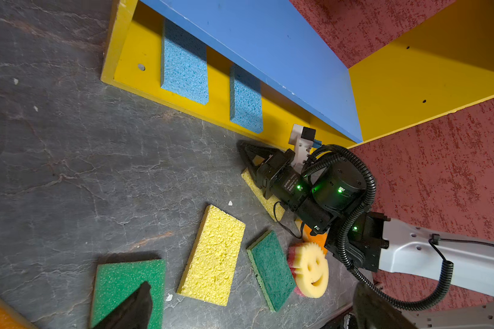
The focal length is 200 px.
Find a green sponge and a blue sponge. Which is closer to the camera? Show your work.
Green sponge: at (265, 253), depth ≈ 36.8 cm
Blue sponge: at (183, 59), depth ≈ 33.1 cm
Compare the depths: 33.1 < 36.8
Closer to the camera: blue sponge
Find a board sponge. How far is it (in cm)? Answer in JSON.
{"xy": [209, 270], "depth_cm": 29.1}
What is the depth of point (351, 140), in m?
0.508
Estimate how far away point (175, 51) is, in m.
0.323
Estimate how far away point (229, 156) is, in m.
0.385
